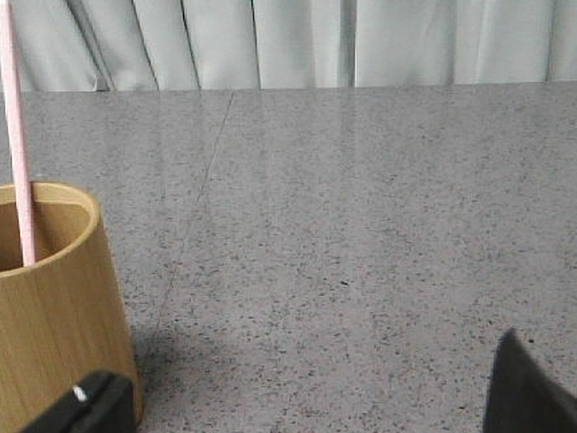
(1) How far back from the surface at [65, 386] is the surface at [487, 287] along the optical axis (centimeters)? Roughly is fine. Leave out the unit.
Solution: 14
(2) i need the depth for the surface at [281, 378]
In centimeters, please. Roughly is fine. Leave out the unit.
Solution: 39
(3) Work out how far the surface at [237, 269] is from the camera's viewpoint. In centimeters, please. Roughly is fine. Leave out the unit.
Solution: 48
